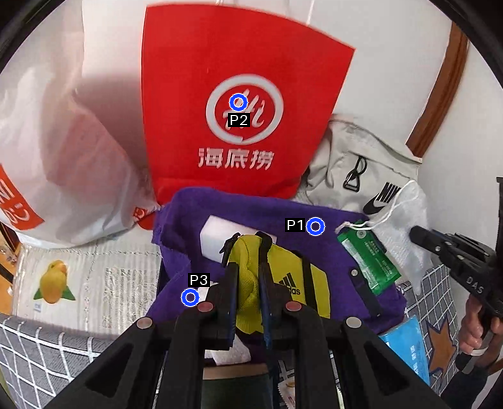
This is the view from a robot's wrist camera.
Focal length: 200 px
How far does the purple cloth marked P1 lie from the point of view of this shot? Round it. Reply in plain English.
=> 0.31 m from the camera.
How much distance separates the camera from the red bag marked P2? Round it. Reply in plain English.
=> It's about 0.19 m away.
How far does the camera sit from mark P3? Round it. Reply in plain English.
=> 0.17 m.
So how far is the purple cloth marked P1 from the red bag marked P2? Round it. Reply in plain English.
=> Approximately 0.23 m.
